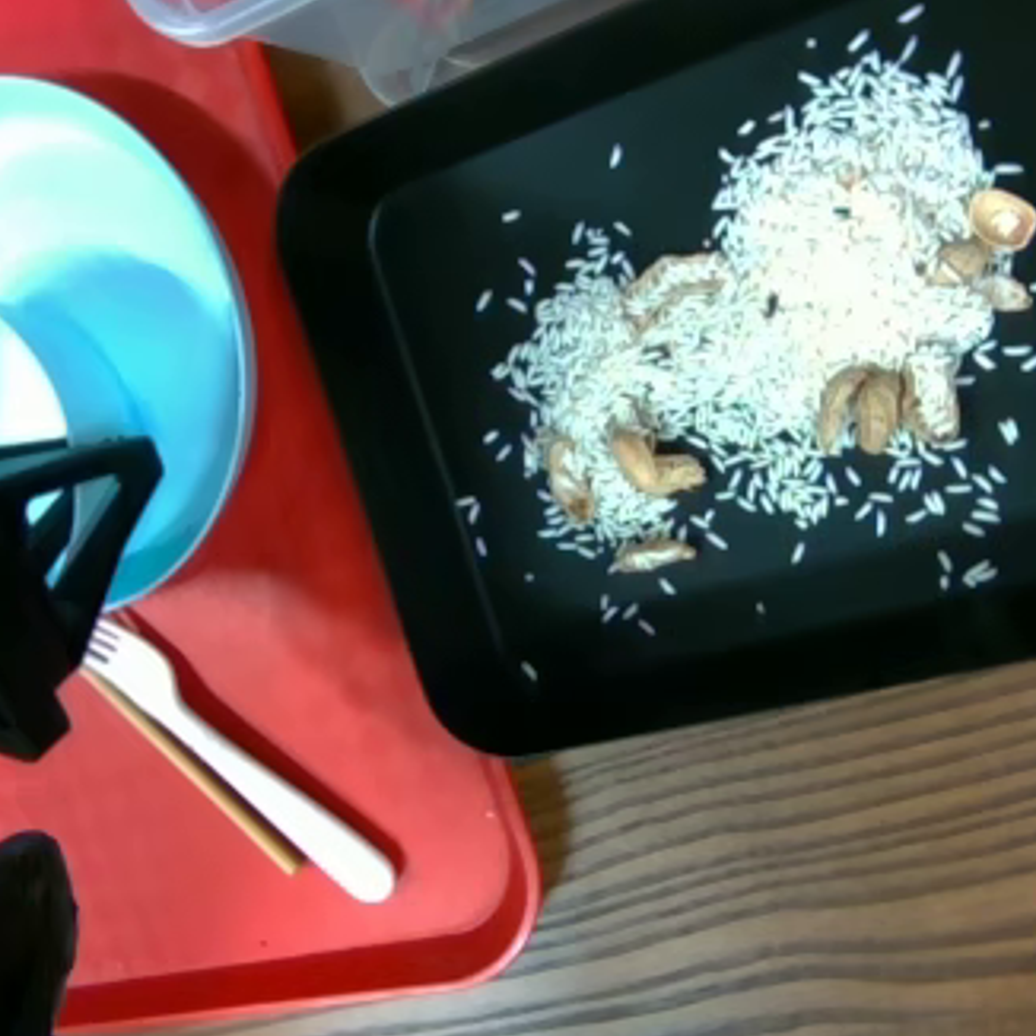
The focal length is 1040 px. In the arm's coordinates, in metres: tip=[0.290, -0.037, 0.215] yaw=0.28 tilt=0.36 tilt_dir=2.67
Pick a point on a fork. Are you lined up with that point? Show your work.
Fork: at (125, 659)
Going straight down, the gripper lands at: (771, 497)
Error right in the picture ~ -0.234 m
Error up in the picture ~ -0.073 m
Picture right, in the arm's axes = (cos(yaw), sin(yaw)) = (cos(0.28), sin(0.28)) = (0.961, 0.276)
Picture up, in the arm's axes = (-sin(yaw), cos(yaw)) = (-0.276, 0.961)
Move = error right * picture right + error up * picture up = -0.234 * (0.961, 0.276) + (-0.073) * (-0.276, 0.961) = (-0.205, -0.135) m
Goal = tip + move = (0.290, -0.037) + (-0.205, -0.135) = (0.085, -0.172) m
Length of the move = sqrt((-0.205)**2 + (-0.135)**2) = 0.245 m
Lined up (within 0.02 m)? 0.245 >= 0.02, so no
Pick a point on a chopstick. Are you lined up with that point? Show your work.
Chopstick: at (170, 748)
Going straight down, the gripper lands at: (771, 497)
Error right in the picture ~ -0.218 m
Error up in the picture ~ -0.106 m
Picture right, in the arm's axes = (cos(yaw), sin(yaw)) = (cos(0.28), sin(0.28)) = (0.961, 0.276)
Picture up, in the arm's axes = (-sin(yaw), cos(yaw)) = (-0.276, 0.961)
Move = error right * picture right + error up * picture up = -0.218 * (0.961, 0.276) + (-0.106) * (-0.276, 0.961) = (-0.180, -0.162) m
Goal = tip + move = (0.290, -0.037) + (-0.180, -0.162) = (0.110, -0.199) m
Length of the move = sqrt((-0.180)**2 + (-0.162)**2) = 0.242 m
Lined up (within 0.02 m)? 0.242 >= 0.02, so no
